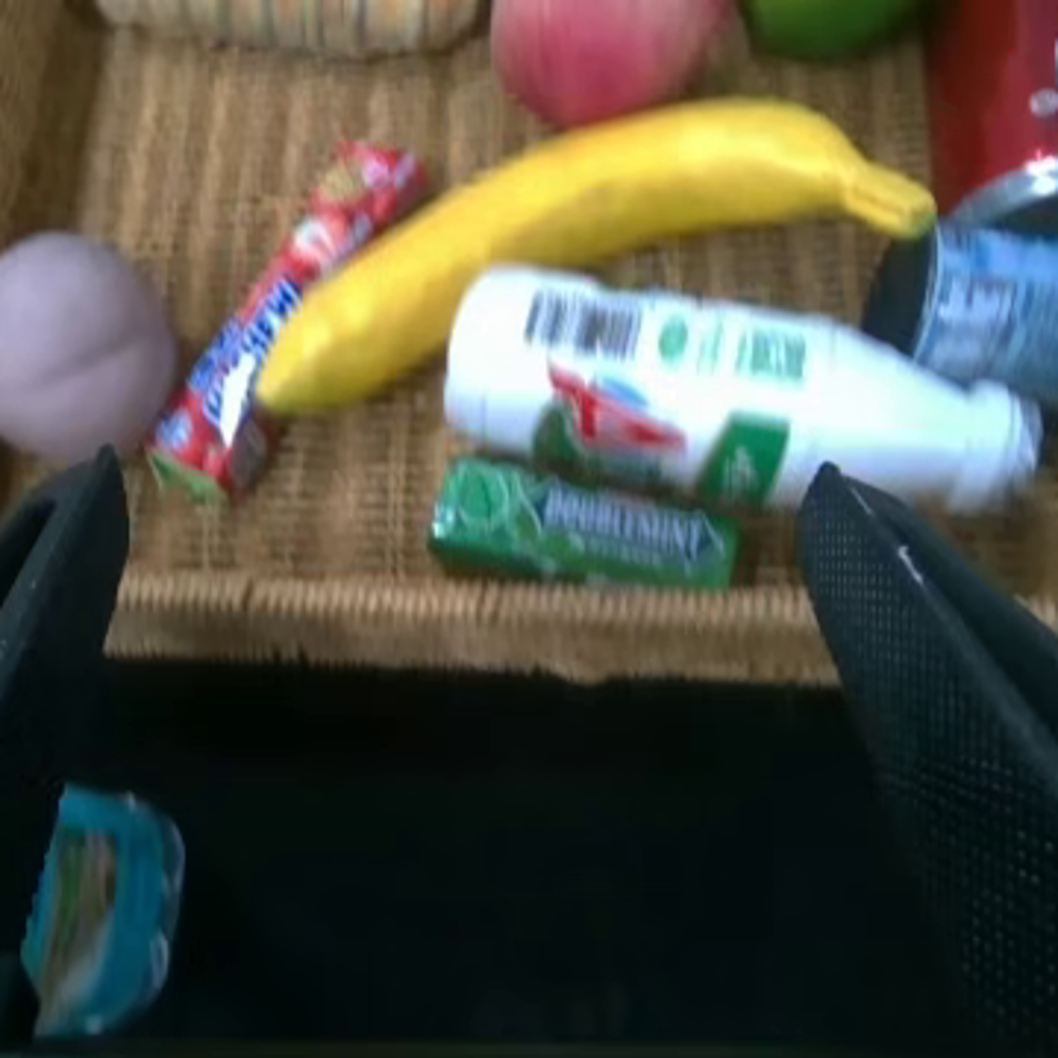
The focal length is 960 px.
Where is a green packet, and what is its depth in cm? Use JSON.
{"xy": [589, 521], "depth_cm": 26.2}
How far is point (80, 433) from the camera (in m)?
0.276
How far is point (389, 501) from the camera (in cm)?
29.5
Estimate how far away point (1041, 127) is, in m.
0.253
